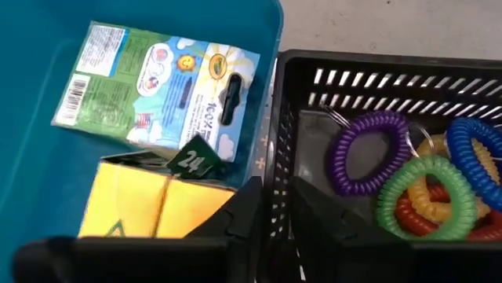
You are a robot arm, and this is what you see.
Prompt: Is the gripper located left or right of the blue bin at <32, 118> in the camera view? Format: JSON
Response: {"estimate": "right"}

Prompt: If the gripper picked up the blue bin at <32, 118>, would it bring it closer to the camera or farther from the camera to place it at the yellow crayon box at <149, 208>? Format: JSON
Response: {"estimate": "closer"}

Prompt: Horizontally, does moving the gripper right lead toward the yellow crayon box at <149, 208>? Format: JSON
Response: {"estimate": false}

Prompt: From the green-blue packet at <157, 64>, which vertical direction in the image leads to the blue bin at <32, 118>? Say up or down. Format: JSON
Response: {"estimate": "down"}

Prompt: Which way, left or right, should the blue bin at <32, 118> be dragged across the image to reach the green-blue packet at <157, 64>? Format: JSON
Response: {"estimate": "right"}

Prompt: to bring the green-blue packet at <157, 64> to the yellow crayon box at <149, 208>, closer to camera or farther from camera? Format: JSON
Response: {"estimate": "closer"}

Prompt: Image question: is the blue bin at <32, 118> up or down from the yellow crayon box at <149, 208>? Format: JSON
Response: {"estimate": "up"}

